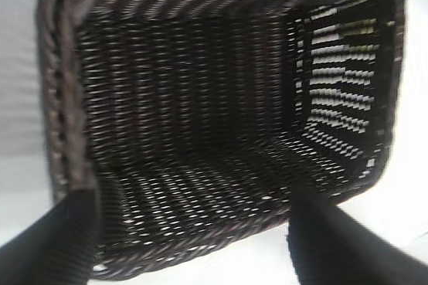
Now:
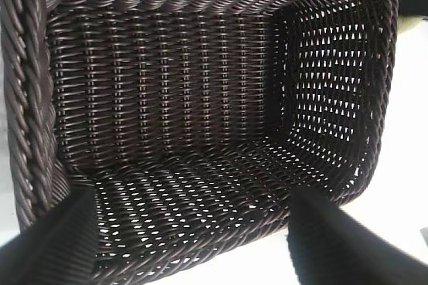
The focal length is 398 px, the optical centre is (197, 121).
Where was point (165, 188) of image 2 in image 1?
[185, 182]
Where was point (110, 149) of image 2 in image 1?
[135, 148]
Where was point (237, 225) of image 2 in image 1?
[250, 215]
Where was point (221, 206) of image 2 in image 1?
[237, 198]
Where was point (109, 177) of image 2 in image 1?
[133, 173]
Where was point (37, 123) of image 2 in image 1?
[68, 126]
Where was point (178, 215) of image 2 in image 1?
[197, 206]
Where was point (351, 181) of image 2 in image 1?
[366, 172]
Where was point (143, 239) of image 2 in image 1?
[163, 228]
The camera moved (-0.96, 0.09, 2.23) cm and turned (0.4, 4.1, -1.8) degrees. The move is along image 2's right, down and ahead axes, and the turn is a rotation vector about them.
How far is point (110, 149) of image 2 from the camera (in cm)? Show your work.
Same point in image 1: (135, 148)
Lens distortion: small
Corrected for the turn = (135, 148) rotated by (-0.4, -4.1, 1.8) degrees = (105, 149)
Disparity in x = 105 - 110 = -5 px, too small to triangulate
Depth ≈ 31.0 cm
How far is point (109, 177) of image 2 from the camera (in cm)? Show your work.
Same point in image 1: (133, 173)
Lens distortion: small
Corrected for the turn = (133, 173) rotated by (-0.4, -4.1, 1.8) degrees = (102, 174)
Disparity in x = 102 - 109 = -7 px, too small to triangulate
Depth ≈ 30.3 cm
